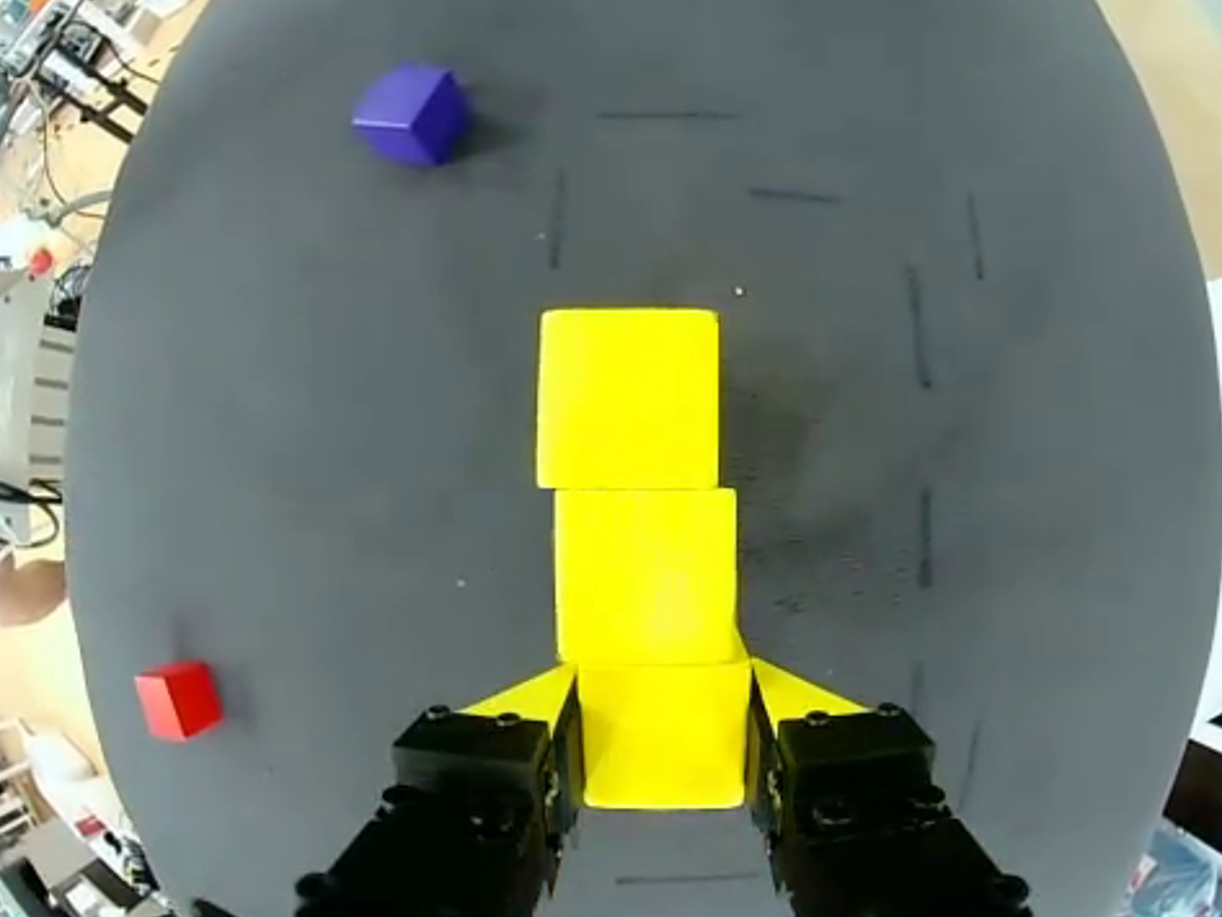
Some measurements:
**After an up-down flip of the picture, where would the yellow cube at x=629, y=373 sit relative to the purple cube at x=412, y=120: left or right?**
right

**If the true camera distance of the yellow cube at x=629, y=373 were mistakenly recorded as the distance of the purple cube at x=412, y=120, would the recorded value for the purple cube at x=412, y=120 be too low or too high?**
too low

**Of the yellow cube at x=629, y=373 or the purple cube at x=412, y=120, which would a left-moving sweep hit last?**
the purple cube

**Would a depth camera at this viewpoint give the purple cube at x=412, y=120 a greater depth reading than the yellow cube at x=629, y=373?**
yes

